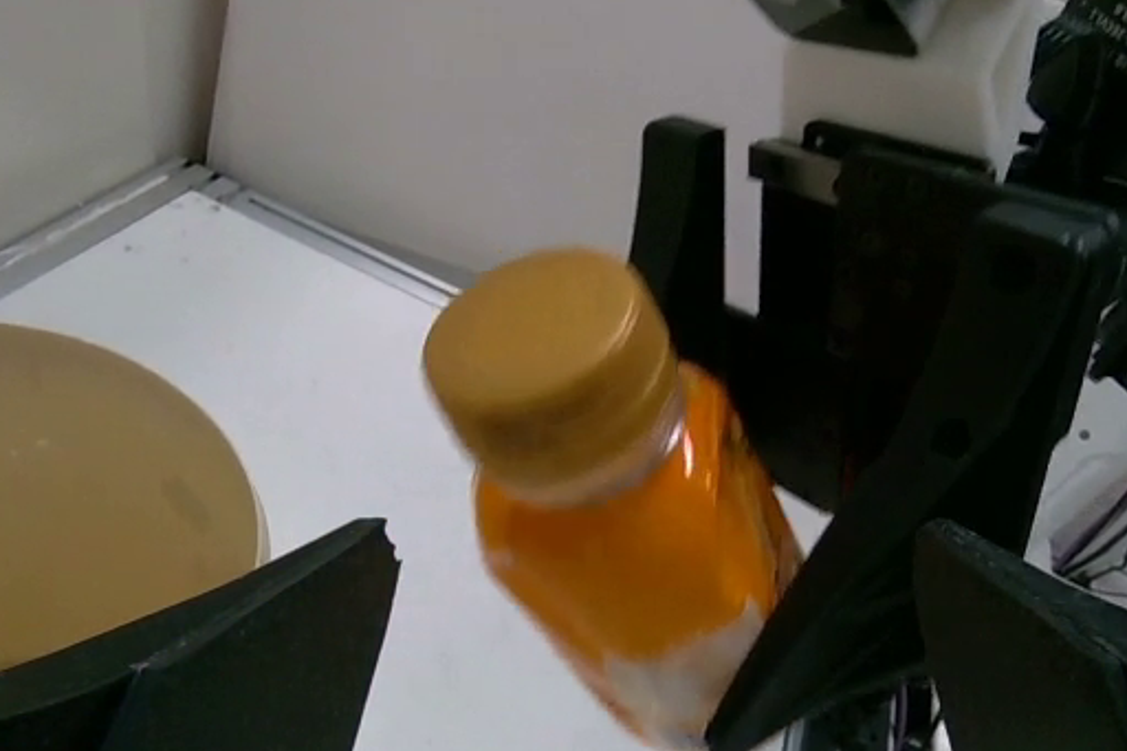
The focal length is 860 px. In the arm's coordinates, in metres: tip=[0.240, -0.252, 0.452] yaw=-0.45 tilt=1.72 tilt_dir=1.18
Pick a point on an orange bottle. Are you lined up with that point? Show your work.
Orange bottle: at (630, 523)
Where the gripper would land, going straight down: (650, 535)
Offset right in the picture ≈ -0.004 m
Offset up in the picture ≈ -0.001 m
Picture right, in the arm's axes = (cos(yaw), sin(yaw)) = (cos(-0.45), sin(-0.45)) = (0.900, -0.435)
Picture up, in the arm's axes = (-sin(yaw), cos(yaw)) = (0.435, 0.900)
Move = offset right · picture right + offset up · picture up = -0.004 · (0.900, -0.435) + (-0.001) · (0.435, 0.900) = (-0.004, 0.001) m
Goal = tip + move = (0.240, -0.252) + (-0.004, 0.001) = (0.236, -0.251) m
Distance to move = √((-0.004)² + 0.001²) = 0.004 m
Lined up (within 0.02 m)? 0.004 < 0.02, so yes
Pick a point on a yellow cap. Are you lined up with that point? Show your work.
Yellow cap: at (549, 362)
Where the gripper would land, going straight down: (650, 535)
Offset right in the picture ≈ -0.025 m
Offset up in the picture ≈ 0.003 m
Picture right, in the arm's axes = (cos(yaw), sin(yaw)) = (cos(-0.45), sin(-0.45)) = (0.900, -0.435)
Picture up, in the arm's axes = (-sin(yaw), cos(yaw)) = (0.435, 0.900)
Move = offset right · picture right + offset up · picture up = -0.025 · (0.900, -0.435) + 0.003 · (0.435, 0.900) = (-0.021, 0.014) m
Goal = tip + move = (0.240, -0.252) + (-0.021, 0.014) = (0.219, -0.238) m
Distance to move = √((-0.021)² + 0.014²) = 0.025 m
Lined up (within 0.02 m)? 0.025 ≥ 0.02, so no
